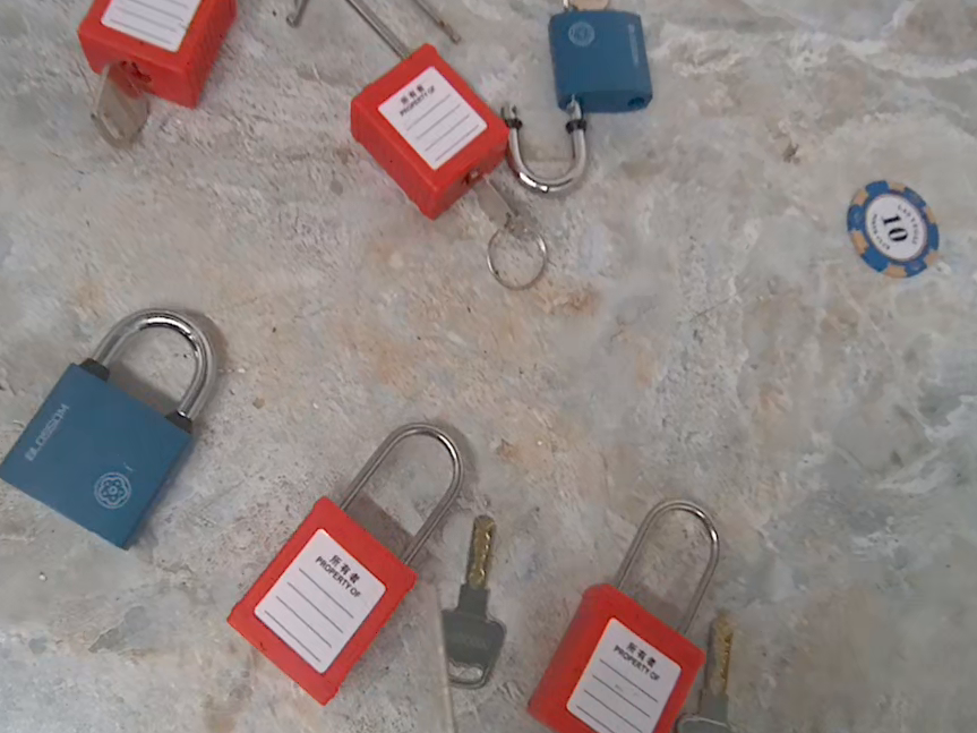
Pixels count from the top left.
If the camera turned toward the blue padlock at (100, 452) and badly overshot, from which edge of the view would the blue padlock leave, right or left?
right
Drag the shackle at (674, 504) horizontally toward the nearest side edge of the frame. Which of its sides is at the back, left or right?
left
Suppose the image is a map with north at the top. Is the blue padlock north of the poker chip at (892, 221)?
no
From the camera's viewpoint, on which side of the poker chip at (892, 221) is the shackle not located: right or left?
right
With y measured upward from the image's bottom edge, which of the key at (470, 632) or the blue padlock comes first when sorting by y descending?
the blue padlock
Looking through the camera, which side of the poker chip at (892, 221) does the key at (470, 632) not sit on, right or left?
right
